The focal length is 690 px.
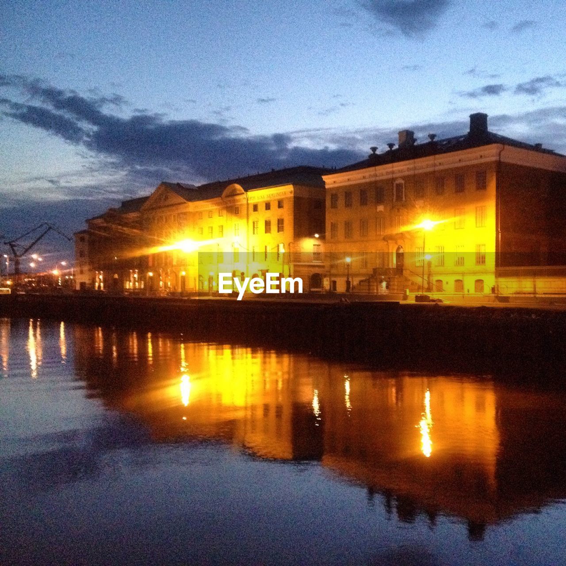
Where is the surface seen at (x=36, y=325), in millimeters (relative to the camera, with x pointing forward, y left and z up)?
(71500, 25400, -4351)

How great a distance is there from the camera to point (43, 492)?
512 inches

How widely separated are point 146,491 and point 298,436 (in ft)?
17.2

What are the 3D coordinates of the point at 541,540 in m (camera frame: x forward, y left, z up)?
(10.66, -3.96, -3.96)

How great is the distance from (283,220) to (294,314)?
1177 inches

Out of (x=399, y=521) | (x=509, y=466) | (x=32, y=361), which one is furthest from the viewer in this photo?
(x=32, y=361)

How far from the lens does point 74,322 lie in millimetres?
74500

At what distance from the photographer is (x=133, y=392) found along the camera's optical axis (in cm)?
2509

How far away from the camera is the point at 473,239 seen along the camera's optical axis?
55875 mm

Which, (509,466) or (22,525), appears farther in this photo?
(509,466)

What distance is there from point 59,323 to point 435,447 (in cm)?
6399

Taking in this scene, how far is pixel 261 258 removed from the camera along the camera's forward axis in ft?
260

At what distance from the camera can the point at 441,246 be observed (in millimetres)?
58562

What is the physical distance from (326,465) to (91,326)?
54.9m

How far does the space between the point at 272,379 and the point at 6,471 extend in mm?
14603

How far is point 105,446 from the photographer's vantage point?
54.3ft

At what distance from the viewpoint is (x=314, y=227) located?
7594 cm

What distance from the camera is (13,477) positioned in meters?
14.0

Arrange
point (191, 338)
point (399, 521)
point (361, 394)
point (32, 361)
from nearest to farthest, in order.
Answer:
point (399, 521)
point (361, 394)
point (32, 361)
point (191, 338)

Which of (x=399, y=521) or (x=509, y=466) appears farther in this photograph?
(x=509, y=466)

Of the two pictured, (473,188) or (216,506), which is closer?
(216,506)

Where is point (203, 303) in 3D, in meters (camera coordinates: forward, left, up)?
(59.62, 6.86, -1.77)

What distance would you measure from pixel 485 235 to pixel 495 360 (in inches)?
976
